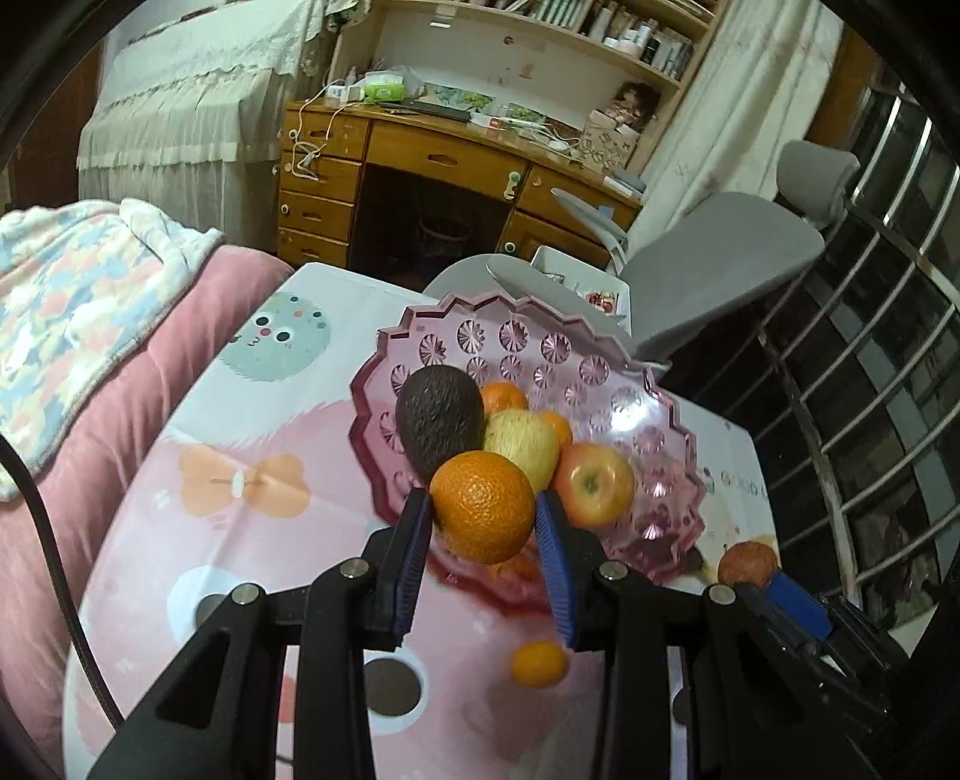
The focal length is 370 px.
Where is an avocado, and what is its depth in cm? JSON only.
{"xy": [439, 421], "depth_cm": 21.3}
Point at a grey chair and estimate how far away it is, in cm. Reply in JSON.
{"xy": [720, 241], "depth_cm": 53.2}
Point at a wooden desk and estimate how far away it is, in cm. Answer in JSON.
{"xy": [431, 162], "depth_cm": 91.9}
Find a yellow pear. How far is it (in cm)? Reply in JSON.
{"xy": [525, 441], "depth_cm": 23.1}
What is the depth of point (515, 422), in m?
0.239
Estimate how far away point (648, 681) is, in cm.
4.4
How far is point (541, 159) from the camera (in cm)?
86.6
